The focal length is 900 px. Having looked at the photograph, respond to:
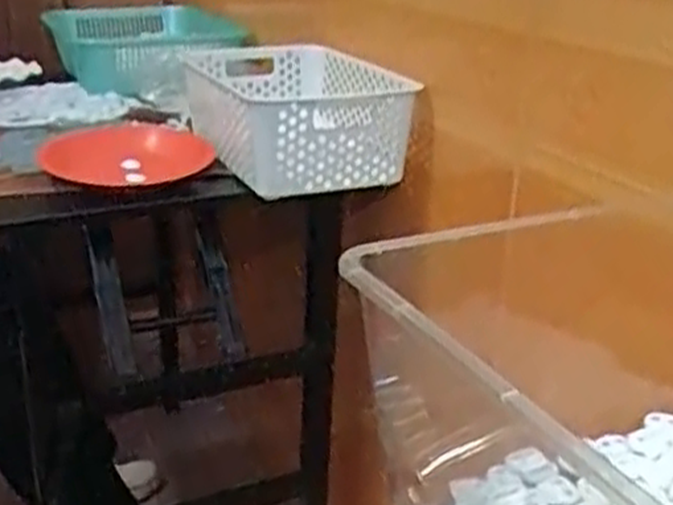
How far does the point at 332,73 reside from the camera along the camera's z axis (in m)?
1.262

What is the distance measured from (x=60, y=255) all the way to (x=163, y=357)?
0.218 meters

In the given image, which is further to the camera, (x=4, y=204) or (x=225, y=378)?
(x=225, y=378)

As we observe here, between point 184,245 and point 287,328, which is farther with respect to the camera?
point 287,328

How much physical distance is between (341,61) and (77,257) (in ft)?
1.523

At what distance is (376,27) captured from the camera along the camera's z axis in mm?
1355

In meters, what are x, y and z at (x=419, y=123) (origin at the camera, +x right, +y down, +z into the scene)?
(0.094, -0.146, 1.020)

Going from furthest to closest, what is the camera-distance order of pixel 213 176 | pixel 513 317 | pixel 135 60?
pixel 135 60
pixel 213 176
pixel 513 317

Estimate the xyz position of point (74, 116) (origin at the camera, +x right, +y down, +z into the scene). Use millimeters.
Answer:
(-400, -207, 1359)

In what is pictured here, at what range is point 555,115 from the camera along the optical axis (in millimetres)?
928

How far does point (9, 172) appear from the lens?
1012mm

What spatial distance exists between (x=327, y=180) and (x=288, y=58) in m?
0.314

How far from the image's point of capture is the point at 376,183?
1.044 metres

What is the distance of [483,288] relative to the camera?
0.914 meters

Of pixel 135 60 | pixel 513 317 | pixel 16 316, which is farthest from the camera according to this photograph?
pixel 135 60

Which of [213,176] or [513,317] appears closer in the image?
[513,317]

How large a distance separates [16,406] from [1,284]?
0.785 ft

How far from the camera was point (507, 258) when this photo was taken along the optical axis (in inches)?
35.14

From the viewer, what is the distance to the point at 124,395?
1.233 metres

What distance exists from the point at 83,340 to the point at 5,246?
0.700ft

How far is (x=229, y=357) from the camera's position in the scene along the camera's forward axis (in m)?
1.201

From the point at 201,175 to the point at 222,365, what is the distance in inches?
11.80

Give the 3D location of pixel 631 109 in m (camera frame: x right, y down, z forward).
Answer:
(0.234, -0.114, 0.724)
